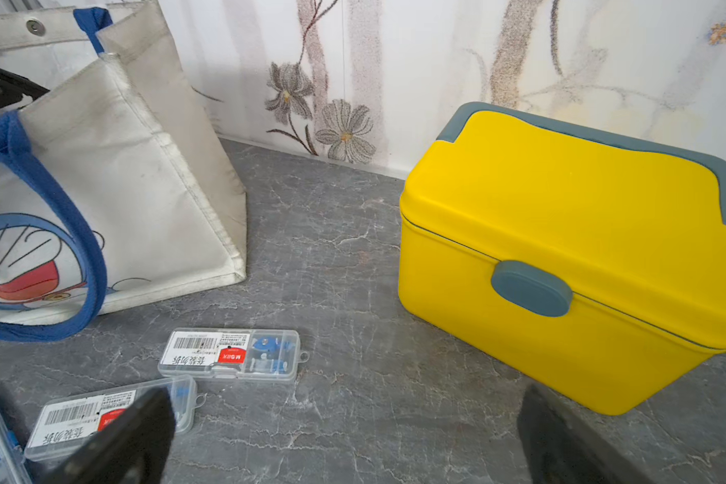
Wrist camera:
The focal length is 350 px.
**Question:** So is the canvas bag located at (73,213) left of the fingers, or right of them? Reply in plain English.
**Answer:** It's left for the canvas bag.

**Question:** Forward distance along the gripper's pointing direction, fingertips to the canvas bag? Reply in plain English.
**Answer:** It's 151 mm.

